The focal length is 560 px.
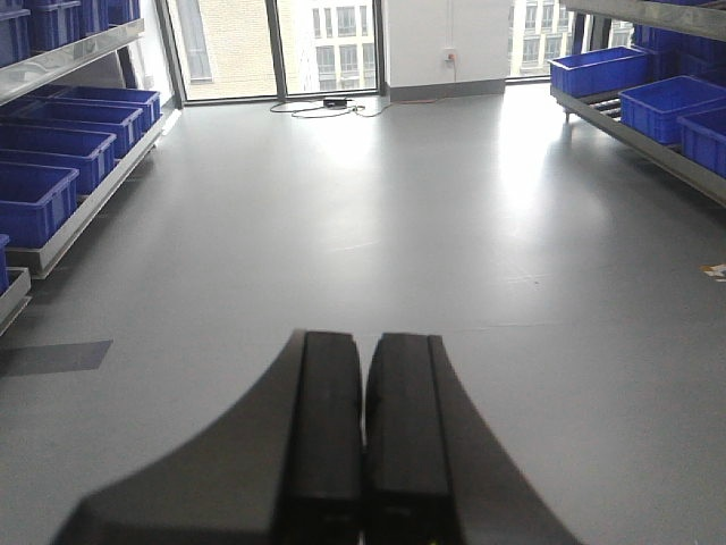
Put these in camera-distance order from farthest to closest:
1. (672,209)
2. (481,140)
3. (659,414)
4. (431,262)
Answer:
(481,140) → (672,209) → (431,262) → (659,414)

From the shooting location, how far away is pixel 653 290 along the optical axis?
5.729 ft

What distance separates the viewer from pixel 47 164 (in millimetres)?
2131

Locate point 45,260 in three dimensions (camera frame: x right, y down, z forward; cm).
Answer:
(-98.2, 4.5, 179.1)

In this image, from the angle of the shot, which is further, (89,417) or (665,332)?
(665,332)

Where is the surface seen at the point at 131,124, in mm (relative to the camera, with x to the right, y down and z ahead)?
(-1070, -585, 2694)

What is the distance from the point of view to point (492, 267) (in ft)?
6.344

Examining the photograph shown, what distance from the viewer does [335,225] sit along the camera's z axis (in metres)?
2.319

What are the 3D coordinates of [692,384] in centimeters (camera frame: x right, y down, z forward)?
(81.8, 33.4, 136.9)

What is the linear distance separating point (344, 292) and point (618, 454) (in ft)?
3.034

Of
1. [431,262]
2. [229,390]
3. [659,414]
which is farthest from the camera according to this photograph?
[431,262]

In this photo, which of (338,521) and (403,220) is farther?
(403,220)

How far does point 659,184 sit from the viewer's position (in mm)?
2495

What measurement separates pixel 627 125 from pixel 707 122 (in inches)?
17.14

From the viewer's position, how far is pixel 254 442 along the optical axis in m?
0.085

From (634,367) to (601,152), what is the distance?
5.776 feet

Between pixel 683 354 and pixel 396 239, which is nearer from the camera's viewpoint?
pixel 683 354

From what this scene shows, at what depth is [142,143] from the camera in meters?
2.880

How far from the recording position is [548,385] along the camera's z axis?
139.7 centimetres

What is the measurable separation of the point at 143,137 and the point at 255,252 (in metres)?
1.200

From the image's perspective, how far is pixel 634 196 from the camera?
238.2 cm

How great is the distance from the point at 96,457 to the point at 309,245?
109.3 centimetres

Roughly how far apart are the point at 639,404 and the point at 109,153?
2149 mm
